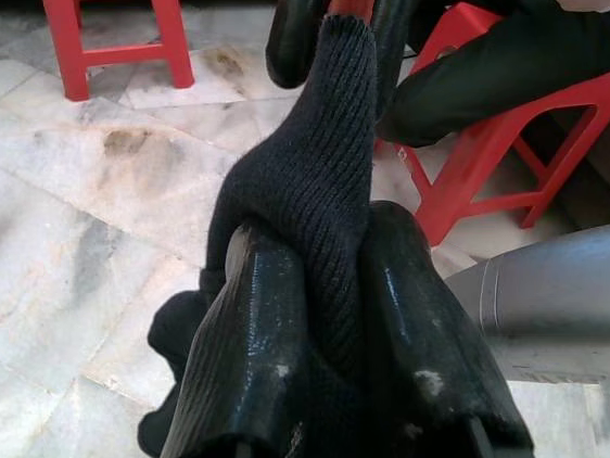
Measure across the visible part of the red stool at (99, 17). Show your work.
Actual size ≈ 30.4 cm
Opposite edges: (50, 27), (178, 3)
Size in pixels = sqrt((178 - 50)^2 + (27 - 3)^2) = 130 px
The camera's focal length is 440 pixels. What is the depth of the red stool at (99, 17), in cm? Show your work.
Distance from the camera = focal length * actual size / size in pixels = 440 * 30.4 / 130 = 102.9 cm
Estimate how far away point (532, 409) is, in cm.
83.7
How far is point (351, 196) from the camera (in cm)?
7.3
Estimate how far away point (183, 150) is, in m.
1.09
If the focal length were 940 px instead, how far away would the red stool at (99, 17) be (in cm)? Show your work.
Distance from the camera = focal length * actual size / size in pixels = 940 * 30.4 / 130 = 219.8 cm
